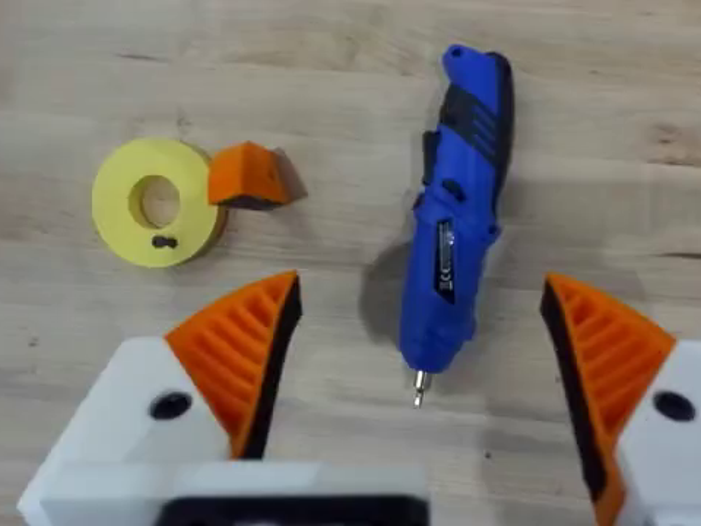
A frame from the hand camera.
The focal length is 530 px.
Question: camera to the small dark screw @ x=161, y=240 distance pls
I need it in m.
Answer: 0.358

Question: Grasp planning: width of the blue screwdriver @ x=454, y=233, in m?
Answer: 0.055

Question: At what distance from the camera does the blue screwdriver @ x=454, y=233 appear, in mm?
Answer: 324

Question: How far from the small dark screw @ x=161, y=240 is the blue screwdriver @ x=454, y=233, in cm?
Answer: 19.7

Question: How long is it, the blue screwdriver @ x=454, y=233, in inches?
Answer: 7.8

